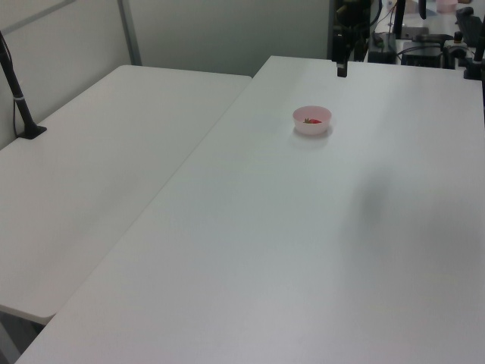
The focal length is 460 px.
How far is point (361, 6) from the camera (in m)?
0.958
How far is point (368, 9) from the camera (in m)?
0.974
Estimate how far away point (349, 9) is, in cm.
96.3
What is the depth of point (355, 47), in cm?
109.2
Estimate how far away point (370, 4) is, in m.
0.974
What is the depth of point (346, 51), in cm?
101.3
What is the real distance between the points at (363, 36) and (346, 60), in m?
0.081
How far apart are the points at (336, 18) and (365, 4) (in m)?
0.070
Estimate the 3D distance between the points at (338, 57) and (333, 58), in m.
0.010
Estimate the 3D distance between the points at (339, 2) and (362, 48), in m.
0.150
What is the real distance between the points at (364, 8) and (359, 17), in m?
0.018
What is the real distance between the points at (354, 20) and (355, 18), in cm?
0.5
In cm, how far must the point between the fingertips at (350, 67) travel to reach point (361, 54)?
4.7
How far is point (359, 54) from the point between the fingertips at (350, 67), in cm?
4.7
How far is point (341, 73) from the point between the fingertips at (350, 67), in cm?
5.5
